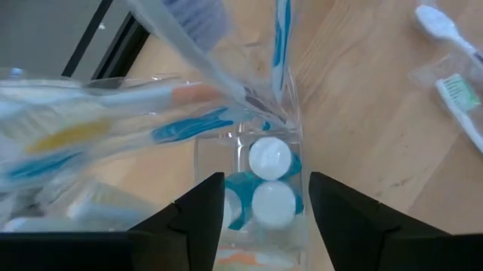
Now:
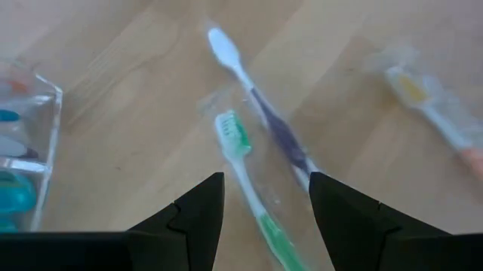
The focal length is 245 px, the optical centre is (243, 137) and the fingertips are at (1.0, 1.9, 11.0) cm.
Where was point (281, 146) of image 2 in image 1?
out of view
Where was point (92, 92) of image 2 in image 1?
[312, 78]
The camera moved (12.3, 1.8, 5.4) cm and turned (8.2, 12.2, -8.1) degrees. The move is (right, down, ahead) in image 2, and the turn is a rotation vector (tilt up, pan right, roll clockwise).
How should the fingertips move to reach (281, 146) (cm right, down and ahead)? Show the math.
Match in image 1: out of view, so can't triangulate
Depth ≈ 14.8 cm
Right of the camera = (x − centre x) × depth / focal length = (281 − 243) × 14.8 / 245 = 2.3 cm
Down from the camera = (y − centre y) × depth / focal length = (146 − 137) × 14.8 / 245 = 0.5 cm
Offset = (right, down, depth) − fingertips = (2.3, 0.5, 14.8) − (1.0, 1.9, 11.0) = (1.3, -1.4, 3.8) cm
If I closed now, would that point be between the fingertips? no
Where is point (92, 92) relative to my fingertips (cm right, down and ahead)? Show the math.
Match in image 1: (312, 78)
Lens distortion: small
Corrected for the turn = (312, 78) rotated by (-8.2, -12.2, 8.1) degrees = (262, 122)
Parallax in x = 262 − 92 = 170 px
Pixels from centre = 262 − 243 = 19 px
Depth = (focal length × move right − pixels from centre × move ahead) / parallax = (245 × 12.3 − 19 × 5.4) / 170 = (3013.5 − 102.6) / 170 = 2910.9 / 170 = 17.1 cm
Right of the camera = (x − centre x) × depth / focal length = (92 − 243) × 17.1 / 245 = -10.5 cm
Down from the camera = (y − centre y) × depth / focal length = (92 − 137) × 17.1 / 245 = -3.1 cm
Offset = (right, down, depth) − fingertips = (-10.5, -3.1, 17.1) − (1.0, 1.9, 11.0) = (-11.5, -5.0, 6.1) cm
If I closed now, would that point be between the fingertips? no
